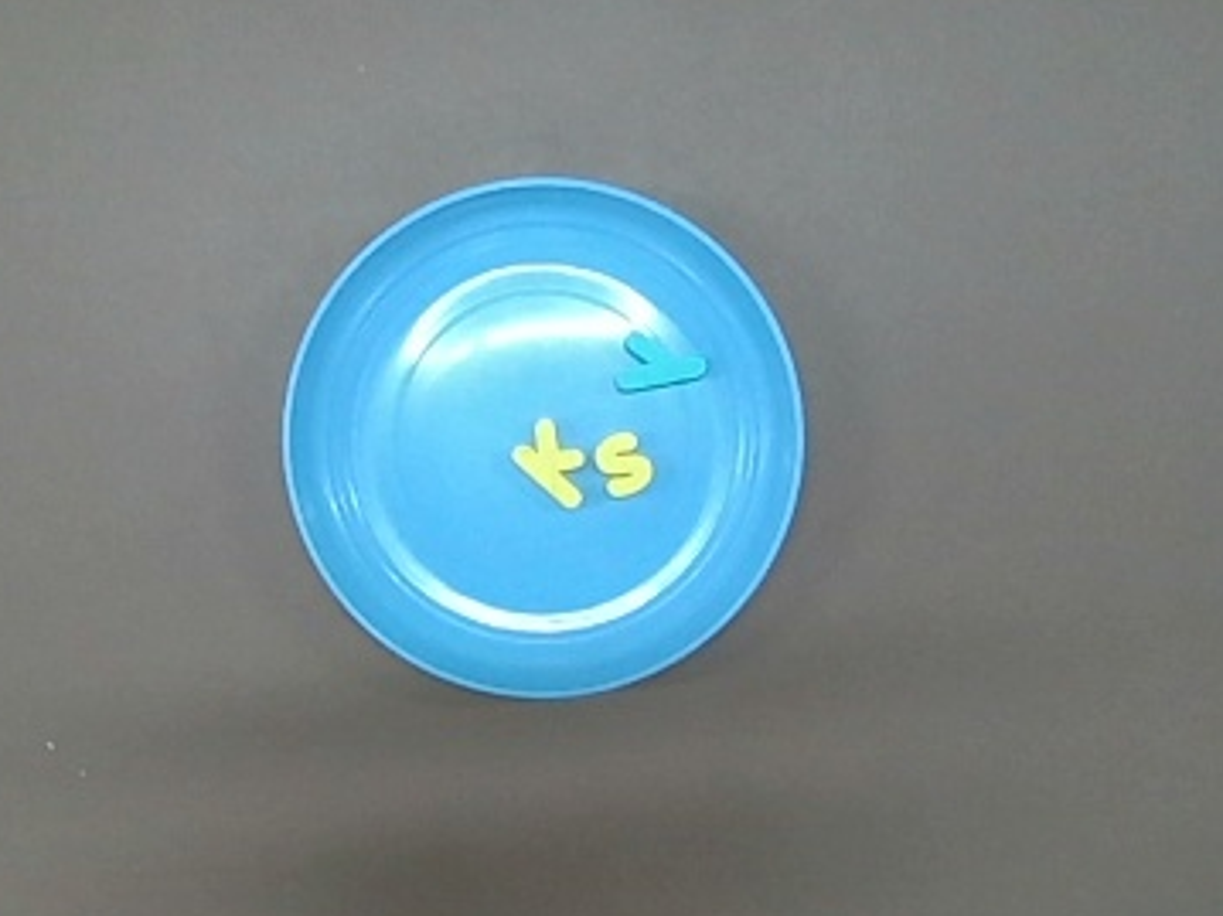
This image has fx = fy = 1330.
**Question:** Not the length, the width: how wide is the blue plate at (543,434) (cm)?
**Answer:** 19.7

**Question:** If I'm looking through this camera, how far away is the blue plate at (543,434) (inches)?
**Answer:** 20.4

